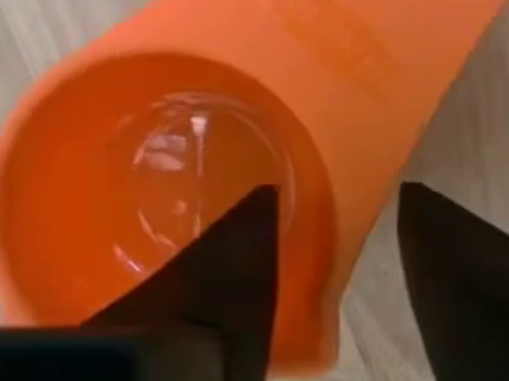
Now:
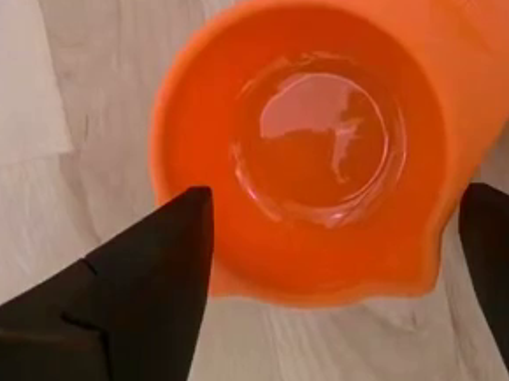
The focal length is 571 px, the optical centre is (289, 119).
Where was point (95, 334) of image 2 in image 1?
on the gripper
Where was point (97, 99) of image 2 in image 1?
out of view
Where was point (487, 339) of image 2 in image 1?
[399, 368]
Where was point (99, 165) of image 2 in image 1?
out of view
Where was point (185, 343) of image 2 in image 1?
on the gripper
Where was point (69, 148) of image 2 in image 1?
out of view
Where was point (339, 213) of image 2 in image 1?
hidden
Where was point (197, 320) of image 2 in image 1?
on the gripper
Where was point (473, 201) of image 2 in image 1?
on the gripper
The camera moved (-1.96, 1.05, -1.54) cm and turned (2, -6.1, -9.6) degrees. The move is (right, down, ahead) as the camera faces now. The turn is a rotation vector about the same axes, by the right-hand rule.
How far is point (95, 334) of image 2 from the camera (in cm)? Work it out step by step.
Same point in image 1: it moves with the camera, so can't triangulate
Depth by eye ≈ 5.6 cm
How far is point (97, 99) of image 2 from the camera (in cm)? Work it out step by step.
Same point in image 1: out of view, so can't triangulate
Depth by eye ≈ 15.3 cm
